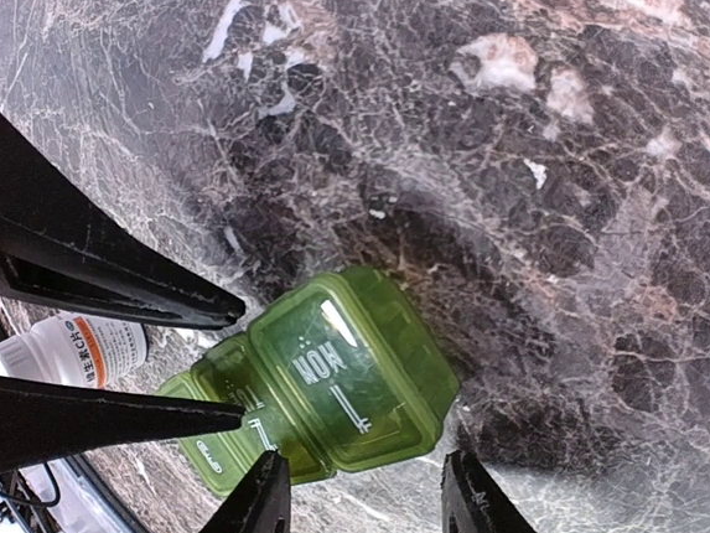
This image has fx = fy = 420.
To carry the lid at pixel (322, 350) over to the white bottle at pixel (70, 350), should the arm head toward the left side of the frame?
yes
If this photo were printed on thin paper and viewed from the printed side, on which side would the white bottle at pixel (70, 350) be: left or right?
left
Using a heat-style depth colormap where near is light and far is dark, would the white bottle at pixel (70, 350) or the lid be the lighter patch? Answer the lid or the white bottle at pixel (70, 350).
the lid
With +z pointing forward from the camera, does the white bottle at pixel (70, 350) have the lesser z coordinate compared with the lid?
no
